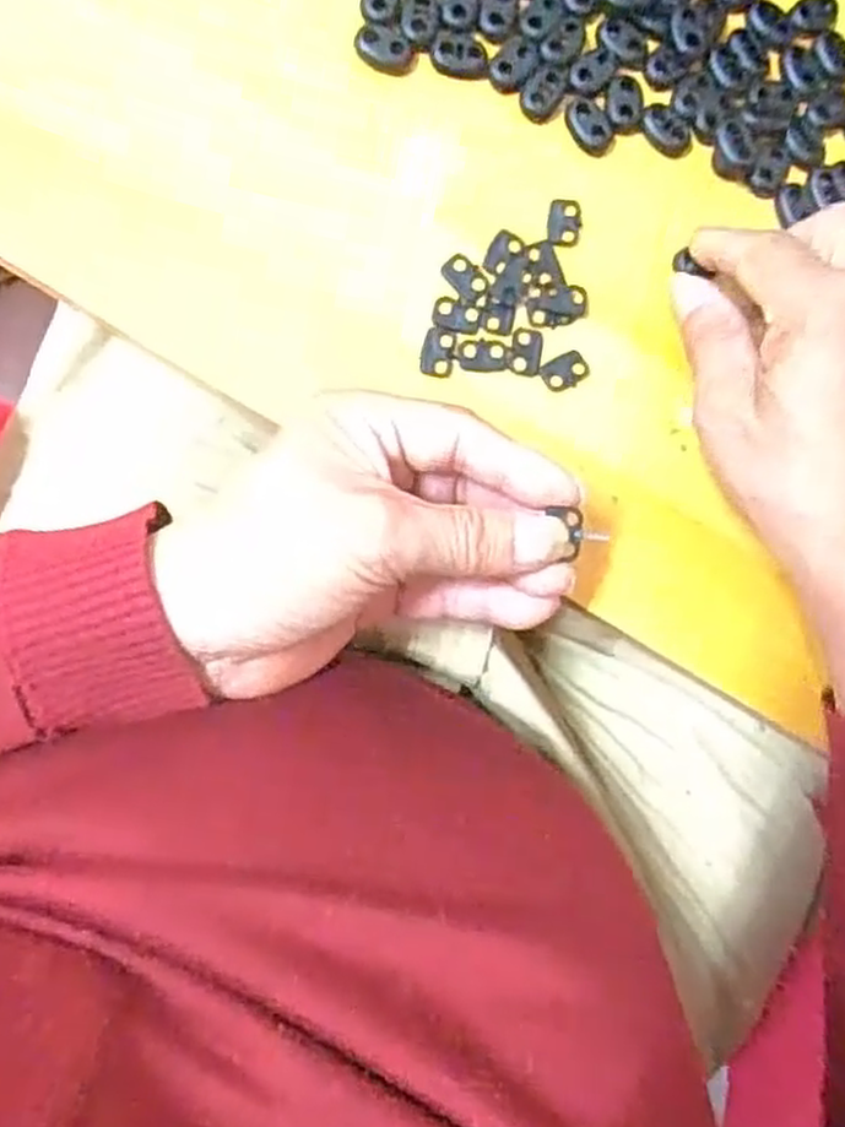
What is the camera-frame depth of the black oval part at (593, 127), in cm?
35.2
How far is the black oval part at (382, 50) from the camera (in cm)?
34.2
